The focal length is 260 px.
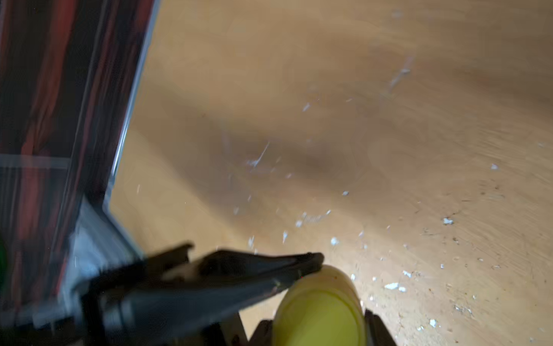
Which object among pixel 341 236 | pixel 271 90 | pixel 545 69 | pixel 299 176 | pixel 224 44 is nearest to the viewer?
pixel 545 69

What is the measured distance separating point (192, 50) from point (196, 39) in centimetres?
1.7

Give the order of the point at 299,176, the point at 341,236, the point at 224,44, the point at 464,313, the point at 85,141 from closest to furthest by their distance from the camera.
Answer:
the point at 464,313 < the point at 341,236 < the point at 299,176 < the point at 224,44 < the point at 85,141

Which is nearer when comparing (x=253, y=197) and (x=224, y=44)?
(x=253, y=197)

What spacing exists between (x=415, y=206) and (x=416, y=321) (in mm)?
104

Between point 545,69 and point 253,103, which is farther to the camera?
point 253,103

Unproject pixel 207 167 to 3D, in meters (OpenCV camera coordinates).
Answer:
(-0.101, -0.007, 0.405)

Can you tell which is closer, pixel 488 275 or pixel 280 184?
pixel 488 275

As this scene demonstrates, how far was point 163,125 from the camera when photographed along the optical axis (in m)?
0.473

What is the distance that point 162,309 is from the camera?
0.107 m

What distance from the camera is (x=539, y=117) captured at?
0.177m

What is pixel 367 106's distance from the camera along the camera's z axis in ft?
0.853

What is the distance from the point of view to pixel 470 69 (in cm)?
20.7

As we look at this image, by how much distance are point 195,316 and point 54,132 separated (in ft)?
2.031

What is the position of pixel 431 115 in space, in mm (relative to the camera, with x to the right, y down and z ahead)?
(145, -50, 223)

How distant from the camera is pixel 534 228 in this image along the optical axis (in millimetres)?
175

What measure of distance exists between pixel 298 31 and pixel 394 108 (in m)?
0.152

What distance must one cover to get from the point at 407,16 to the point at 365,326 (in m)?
0.267

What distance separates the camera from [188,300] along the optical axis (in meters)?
0.106

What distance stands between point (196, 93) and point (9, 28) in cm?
30.9

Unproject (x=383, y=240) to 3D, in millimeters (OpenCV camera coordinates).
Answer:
(110, 64, 245)

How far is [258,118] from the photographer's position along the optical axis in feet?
1.140

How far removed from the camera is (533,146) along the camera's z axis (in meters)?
0.178
